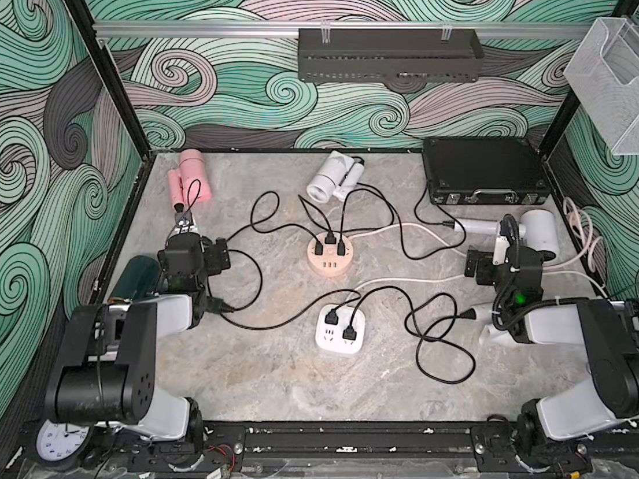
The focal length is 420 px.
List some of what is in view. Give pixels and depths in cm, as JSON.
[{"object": "black cable of front dryer", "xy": [472, 313], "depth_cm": 89.1}, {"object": "black cable of folded dryer", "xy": [330, 238], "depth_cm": 99.0}, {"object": "black base rail", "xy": [228, 449], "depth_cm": 74.1}]
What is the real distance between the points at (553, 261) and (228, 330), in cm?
75.2
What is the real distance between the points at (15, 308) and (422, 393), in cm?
77.6
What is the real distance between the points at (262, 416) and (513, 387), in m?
0.488
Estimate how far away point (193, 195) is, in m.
1.097
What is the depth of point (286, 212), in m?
1.095
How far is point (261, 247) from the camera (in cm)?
103.2
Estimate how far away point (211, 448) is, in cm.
74.2
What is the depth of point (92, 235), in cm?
101.3
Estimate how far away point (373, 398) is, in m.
0.810
